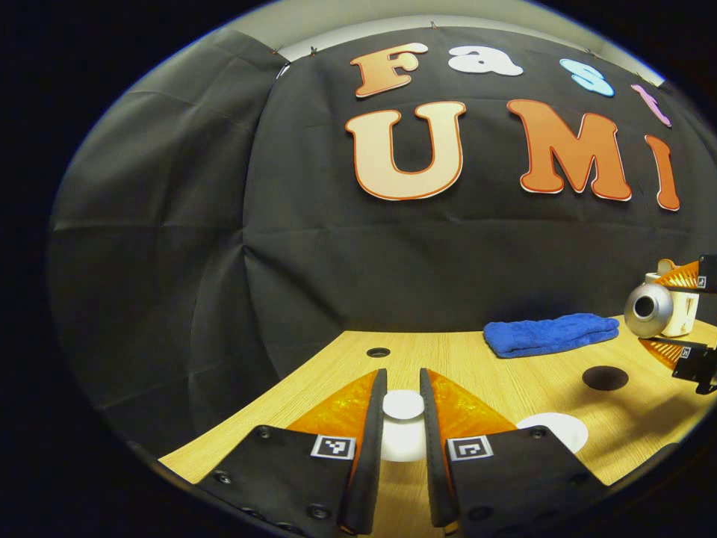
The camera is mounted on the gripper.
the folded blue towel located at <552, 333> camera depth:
40 centimetres
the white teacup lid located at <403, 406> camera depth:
10 centimetres
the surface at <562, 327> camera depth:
41 centimetres
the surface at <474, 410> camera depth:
8 centimetres
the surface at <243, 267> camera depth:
63 centimetres
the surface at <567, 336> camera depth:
36 centimetres
